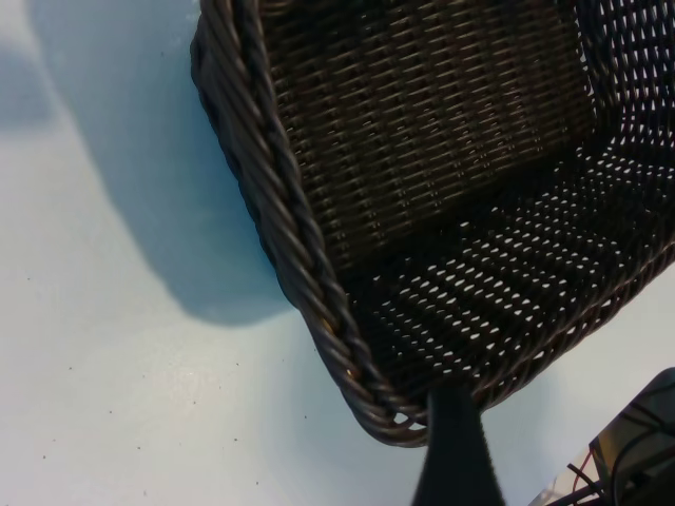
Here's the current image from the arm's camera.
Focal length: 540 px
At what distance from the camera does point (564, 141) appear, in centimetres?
25.2 cm
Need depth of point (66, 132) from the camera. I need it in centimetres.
16.3 cm
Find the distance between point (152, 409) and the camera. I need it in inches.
7.4 in
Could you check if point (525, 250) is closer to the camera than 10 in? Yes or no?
Yes
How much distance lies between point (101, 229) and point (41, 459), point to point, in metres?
0.073 m
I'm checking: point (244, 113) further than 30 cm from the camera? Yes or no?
No
